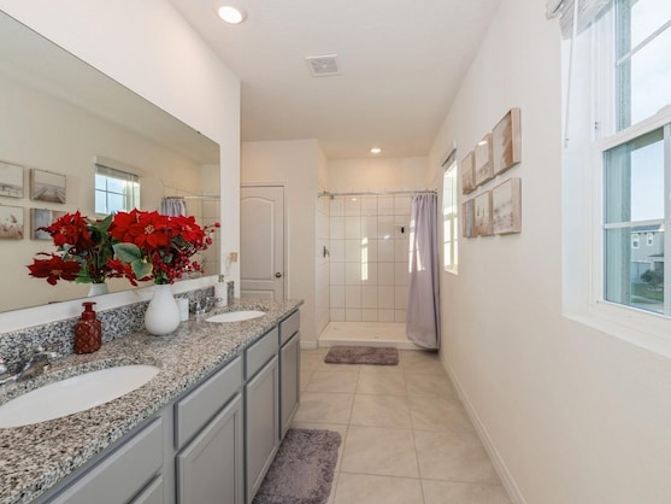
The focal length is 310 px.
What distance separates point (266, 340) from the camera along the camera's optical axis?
1.62m

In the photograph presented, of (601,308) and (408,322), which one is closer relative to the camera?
(601,308)

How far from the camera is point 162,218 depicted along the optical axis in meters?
1.29

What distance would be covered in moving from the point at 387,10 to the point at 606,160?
132 cm

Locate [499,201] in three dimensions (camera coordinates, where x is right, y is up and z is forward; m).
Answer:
(0.87, 0.26, 1.61)

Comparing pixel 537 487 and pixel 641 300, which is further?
pixel 537 487

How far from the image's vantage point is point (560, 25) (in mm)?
1060

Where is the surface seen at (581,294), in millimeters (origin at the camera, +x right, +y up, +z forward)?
(866, -150, 1061)

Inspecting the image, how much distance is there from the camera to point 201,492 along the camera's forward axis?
1.05m

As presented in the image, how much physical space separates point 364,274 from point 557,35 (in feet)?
11.9

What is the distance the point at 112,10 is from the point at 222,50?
0.76 meters

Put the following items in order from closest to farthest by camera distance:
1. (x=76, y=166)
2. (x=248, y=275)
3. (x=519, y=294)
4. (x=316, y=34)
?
(x=76, y=166)
(x=519, y=294)
(x=316, y=34)
(x=248, y=275)

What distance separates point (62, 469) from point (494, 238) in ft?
6.13

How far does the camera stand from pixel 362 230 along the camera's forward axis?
14.8 feet

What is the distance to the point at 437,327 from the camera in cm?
351

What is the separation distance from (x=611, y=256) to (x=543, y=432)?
0.74 m

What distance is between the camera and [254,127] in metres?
3.28

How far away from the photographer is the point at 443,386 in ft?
8.92

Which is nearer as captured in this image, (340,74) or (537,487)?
(537,487)

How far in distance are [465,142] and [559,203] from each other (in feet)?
4.40

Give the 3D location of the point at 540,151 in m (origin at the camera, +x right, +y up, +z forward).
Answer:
(0.82, 0.40, 1.21)

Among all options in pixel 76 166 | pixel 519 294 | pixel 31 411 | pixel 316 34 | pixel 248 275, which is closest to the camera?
pixel 31 411

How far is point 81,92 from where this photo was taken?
1.23m
